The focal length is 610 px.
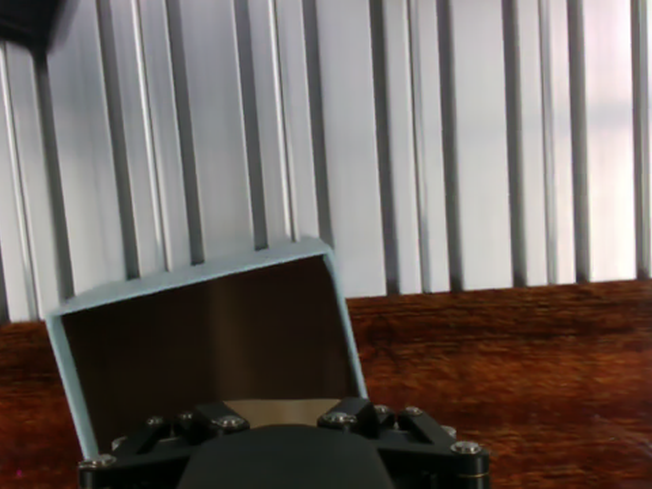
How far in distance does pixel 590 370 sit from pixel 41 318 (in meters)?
0.348

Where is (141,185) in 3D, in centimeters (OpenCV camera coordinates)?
(-11.2, -3.6, 36.6)

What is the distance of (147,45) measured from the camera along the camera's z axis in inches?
14.17

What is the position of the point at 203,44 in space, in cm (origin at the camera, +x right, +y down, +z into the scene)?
(-7.3, -11.9, 36.3)

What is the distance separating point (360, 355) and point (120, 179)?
0.185m

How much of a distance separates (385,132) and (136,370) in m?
0.212

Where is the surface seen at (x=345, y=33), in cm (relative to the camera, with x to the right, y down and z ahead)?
(1.2, -12.7, 37.2)

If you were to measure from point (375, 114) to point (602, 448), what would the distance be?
263 millimetres

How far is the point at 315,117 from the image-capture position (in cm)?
37.5

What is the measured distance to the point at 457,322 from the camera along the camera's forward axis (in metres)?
0.395

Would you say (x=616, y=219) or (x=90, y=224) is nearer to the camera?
(x=90, y=224)

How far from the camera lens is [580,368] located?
0.406 metres

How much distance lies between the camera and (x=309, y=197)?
0.379 meters

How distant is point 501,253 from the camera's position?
15.55 inches

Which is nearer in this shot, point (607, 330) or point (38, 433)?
point (38, 433)

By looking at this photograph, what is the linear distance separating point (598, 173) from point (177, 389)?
11.62 inches

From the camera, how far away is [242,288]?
1.228 feet

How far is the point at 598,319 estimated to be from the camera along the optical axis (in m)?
0.404

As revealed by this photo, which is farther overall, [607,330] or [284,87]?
[607,330]

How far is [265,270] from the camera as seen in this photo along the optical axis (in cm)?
37.5

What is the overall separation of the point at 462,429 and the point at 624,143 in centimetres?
20.7
